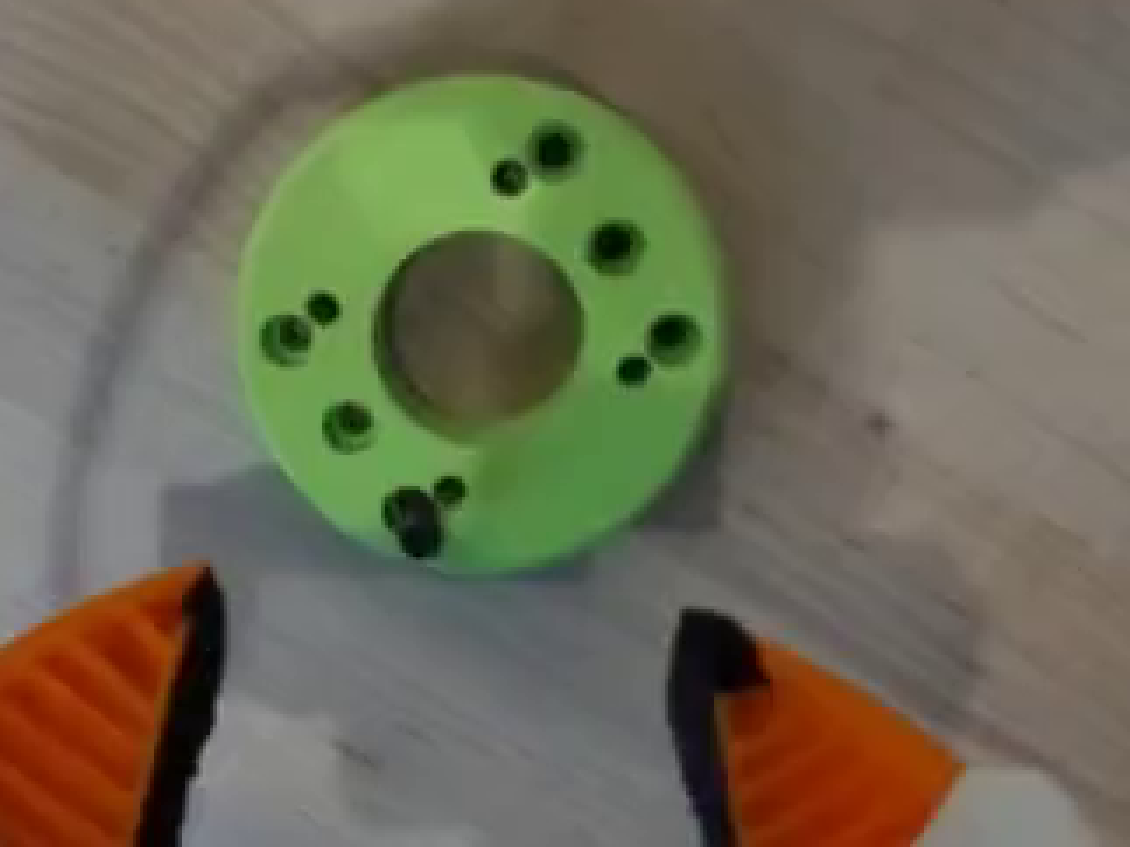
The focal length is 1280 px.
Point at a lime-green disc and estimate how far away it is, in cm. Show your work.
Location: (495, 155)
Edges: (481, 78), (481, 572)
Apparent span = 572 − 78 = 494 px
Actual span ≈ 8.6 cm
Depth = focal length × actual span / apparent span = 1280 × 8.6 / 494 = 22.3 cm
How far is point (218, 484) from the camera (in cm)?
25.9
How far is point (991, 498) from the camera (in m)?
0.248
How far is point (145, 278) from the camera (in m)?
0.247
